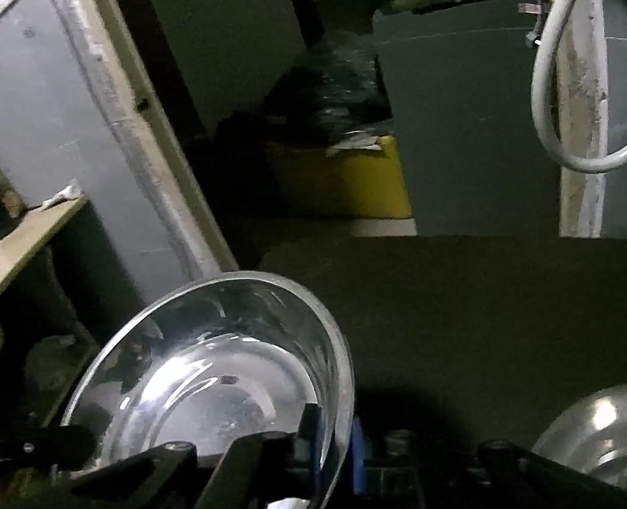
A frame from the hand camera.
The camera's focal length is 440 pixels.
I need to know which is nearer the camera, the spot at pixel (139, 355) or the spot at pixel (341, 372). the spot at pixel (341, 372)
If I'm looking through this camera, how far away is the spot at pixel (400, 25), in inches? 32.0 in
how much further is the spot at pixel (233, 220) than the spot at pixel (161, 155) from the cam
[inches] 8.0 in
